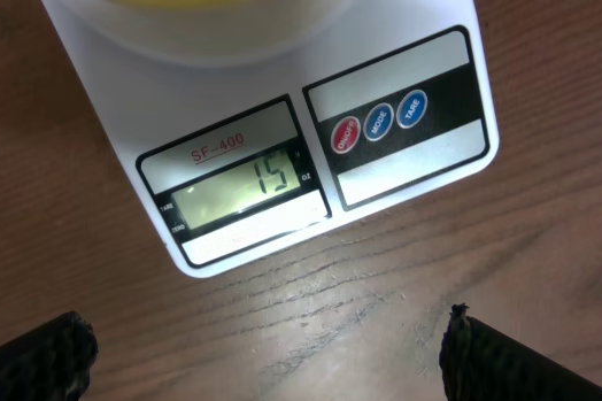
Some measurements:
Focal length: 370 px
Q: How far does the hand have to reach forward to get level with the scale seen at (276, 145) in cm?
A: Around 7.7 centimetres
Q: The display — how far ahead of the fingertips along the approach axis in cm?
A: Around 7.5 centimetres
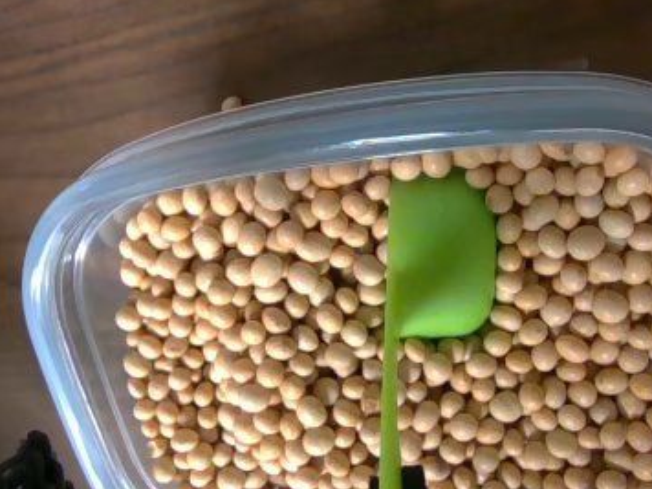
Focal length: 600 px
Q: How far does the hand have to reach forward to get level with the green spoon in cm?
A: Around 4.6 centimetres
